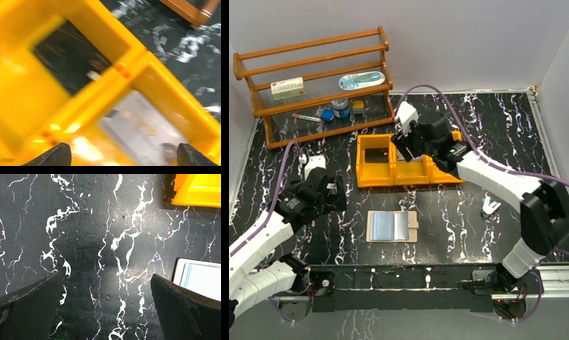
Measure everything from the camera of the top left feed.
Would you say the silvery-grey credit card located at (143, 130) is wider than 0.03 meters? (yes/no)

Yes

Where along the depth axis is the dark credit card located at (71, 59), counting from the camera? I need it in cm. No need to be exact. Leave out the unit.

31

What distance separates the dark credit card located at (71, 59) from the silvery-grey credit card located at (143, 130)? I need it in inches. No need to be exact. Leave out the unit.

5

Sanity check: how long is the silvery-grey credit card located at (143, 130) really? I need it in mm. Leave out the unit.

94

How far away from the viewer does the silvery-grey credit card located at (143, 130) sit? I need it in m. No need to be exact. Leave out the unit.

0.31

